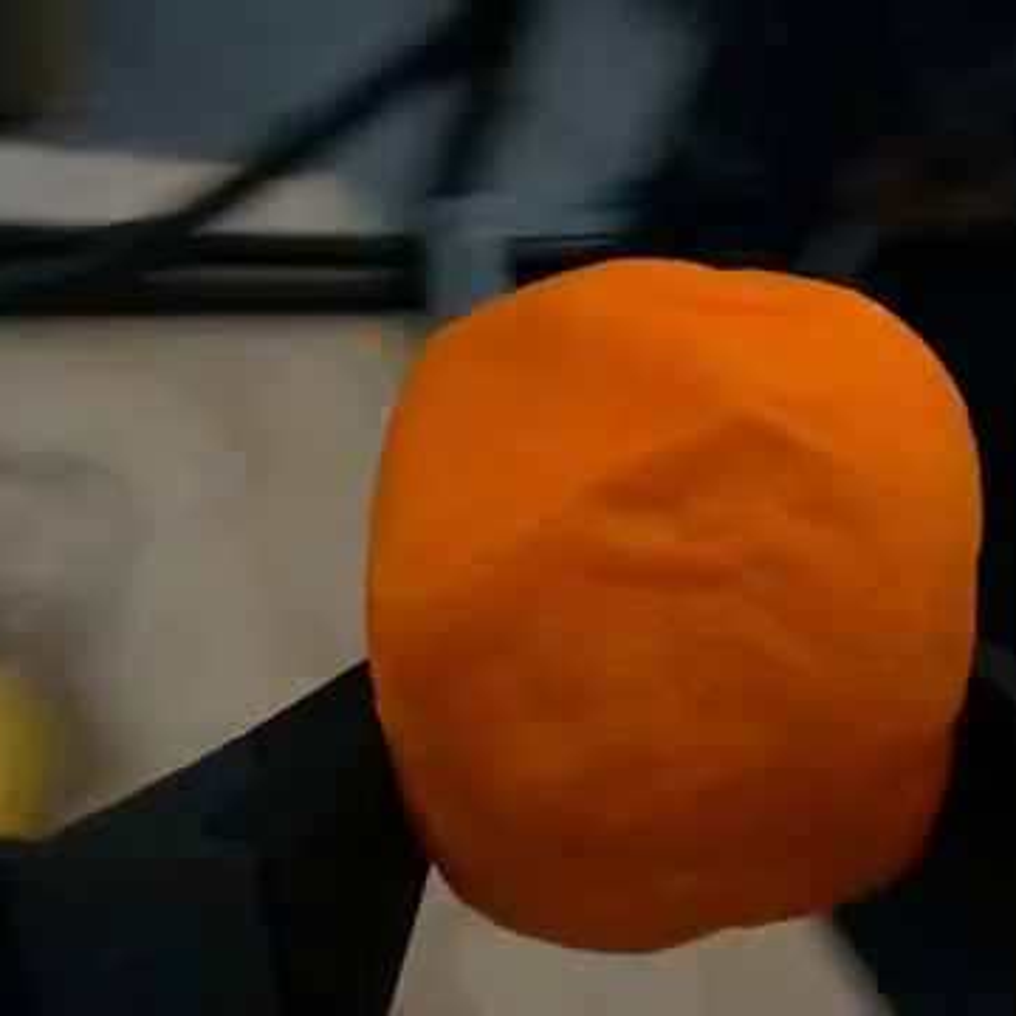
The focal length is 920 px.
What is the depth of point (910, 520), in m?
0.080
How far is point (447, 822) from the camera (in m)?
0.083
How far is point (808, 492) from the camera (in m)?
0.079
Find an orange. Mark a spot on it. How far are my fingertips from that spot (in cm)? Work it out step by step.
Where the fingertips would meet: pixel (697, 676), depth: about 11.0 cm
Orange: pixel (678, 531), depth: about 7.8 cm
Forward = object depth - fingertip depth = 7.8 - 11.0 = -3.2 cm
Right of the fingertips: about -0.4 cm
Down from the fingertips: about -1.8 cm
Total distance = sqrt(forward^2 + right^2 + down^2) = sqrt((-3.2)^2 + (-0.4)^2 + (-1.8)^2) = 3.7 cm
